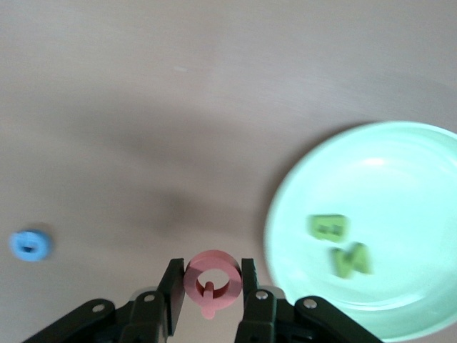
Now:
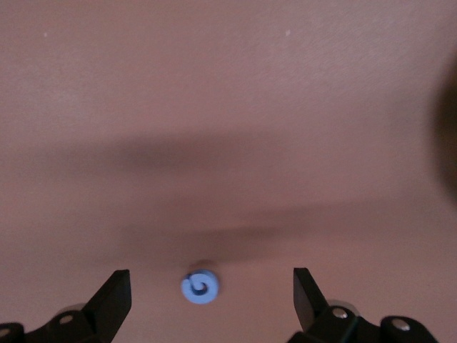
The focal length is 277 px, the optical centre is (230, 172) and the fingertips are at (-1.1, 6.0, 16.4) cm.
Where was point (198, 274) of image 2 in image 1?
[32, 233]
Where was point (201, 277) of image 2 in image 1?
[34, 237]
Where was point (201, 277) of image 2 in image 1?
[34, 237]
